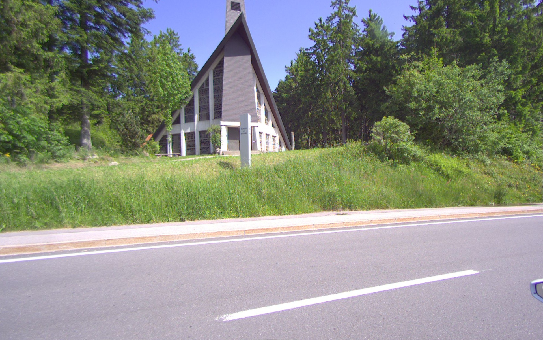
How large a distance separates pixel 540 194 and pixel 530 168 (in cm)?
328

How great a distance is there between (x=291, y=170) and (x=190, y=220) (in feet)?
16.7

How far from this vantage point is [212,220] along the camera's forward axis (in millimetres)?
8537

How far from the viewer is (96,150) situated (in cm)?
1661

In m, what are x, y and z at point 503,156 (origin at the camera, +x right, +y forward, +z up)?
(16.30, 19.72, 1.06)

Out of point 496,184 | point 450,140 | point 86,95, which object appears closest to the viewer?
point 496,184

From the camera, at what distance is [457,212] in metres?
10.0

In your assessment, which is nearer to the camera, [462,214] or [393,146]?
[462,214]

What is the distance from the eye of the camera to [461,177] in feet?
49.1

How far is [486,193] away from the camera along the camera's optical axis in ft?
48.3

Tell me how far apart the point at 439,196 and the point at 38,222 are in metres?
15.2

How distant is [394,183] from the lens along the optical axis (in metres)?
13.0

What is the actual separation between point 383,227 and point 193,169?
27.2 ft

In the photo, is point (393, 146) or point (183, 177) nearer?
point (183, 177)

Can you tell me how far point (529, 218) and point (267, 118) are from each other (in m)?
28.5

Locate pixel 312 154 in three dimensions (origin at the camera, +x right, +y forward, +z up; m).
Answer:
(2.23, 15.92, 0.98)

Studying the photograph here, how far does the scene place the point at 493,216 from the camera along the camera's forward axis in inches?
389

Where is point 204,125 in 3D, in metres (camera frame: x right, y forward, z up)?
(-7.52, 30.07, 4.80)

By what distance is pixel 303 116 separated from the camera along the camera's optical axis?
156 ft

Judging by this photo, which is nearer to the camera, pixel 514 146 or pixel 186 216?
pixel 186 216

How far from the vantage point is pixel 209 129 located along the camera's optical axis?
26.2 metres

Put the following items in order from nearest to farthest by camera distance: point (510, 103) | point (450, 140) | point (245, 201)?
point (245, 201)
point (450, 140)
point (510, 103)

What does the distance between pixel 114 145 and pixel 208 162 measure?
1263 centimetres
